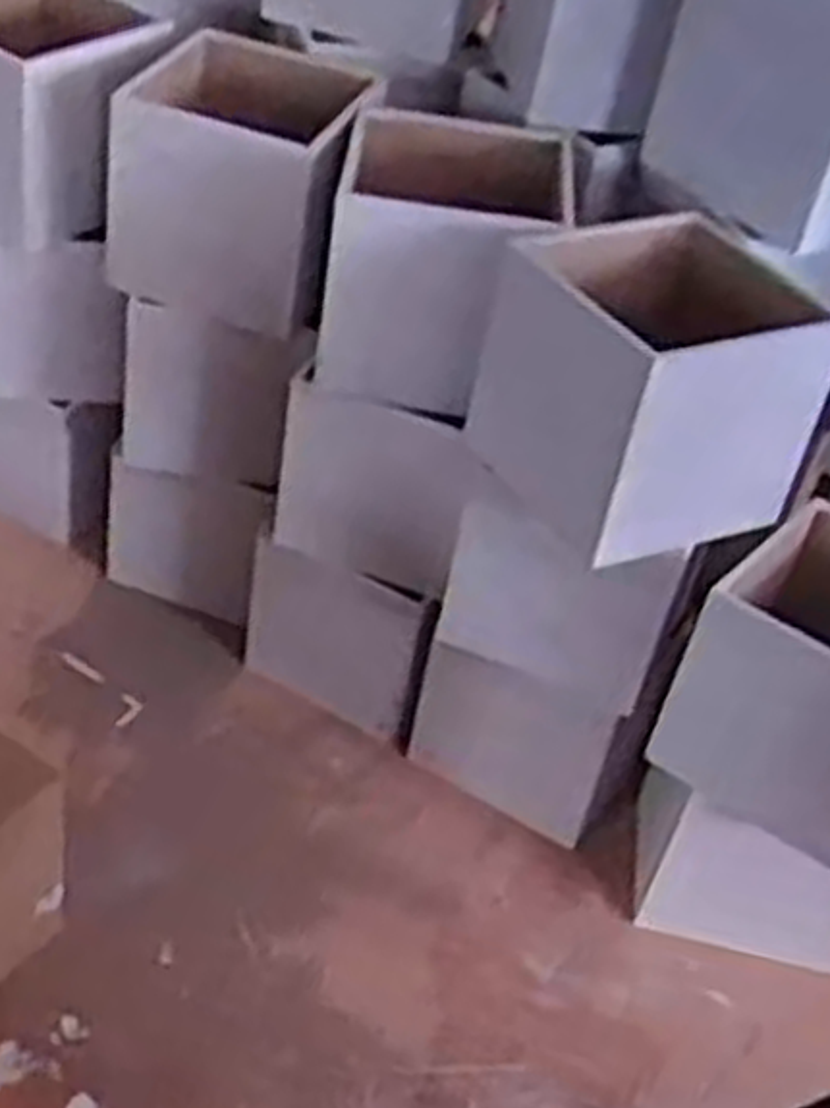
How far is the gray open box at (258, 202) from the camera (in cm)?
79.8
